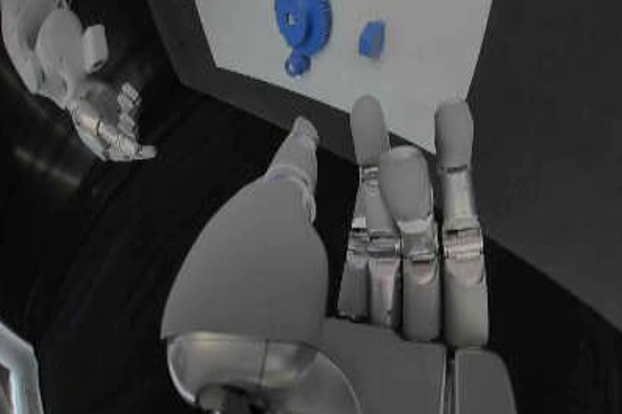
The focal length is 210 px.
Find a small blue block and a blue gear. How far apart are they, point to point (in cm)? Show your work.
Small blue block: at (372, 39), depth: about 12.7 cm
Blue gear: at (302, 10), depth: about 14.4 cm
Difference across the image: about 6.2 cm
Depth difference = 14.4 - 12.7 = 1.7 cm
Distance = sqrt(difference across the image^2 + depth difference^2) = sqrt(6.2^2 + 1.7^2) = 6.4 cm
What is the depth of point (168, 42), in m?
0.405
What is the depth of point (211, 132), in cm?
107.0
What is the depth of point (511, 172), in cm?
14.0
